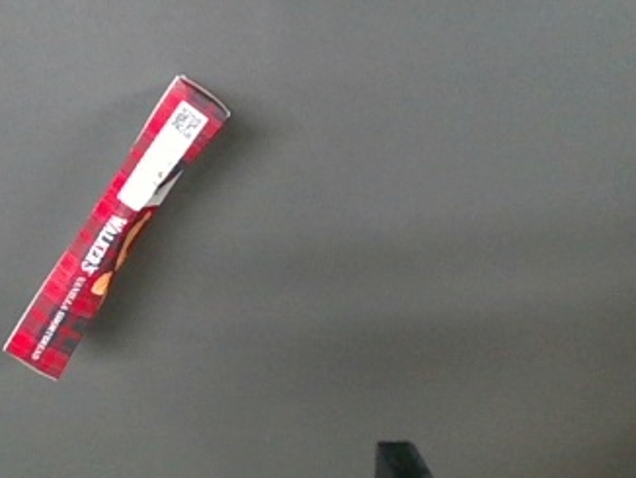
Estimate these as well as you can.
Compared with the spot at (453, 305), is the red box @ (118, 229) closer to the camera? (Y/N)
Y
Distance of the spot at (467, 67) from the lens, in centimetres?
56.6 cm
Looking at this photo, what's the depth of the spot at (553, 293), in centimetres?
61.5 cm
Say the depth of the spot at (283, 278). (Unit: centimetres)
58.0 cm
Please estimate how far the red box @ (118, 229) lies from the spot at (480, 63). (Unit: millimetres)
288 mm
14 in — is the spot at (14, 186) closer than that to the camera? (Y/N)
N
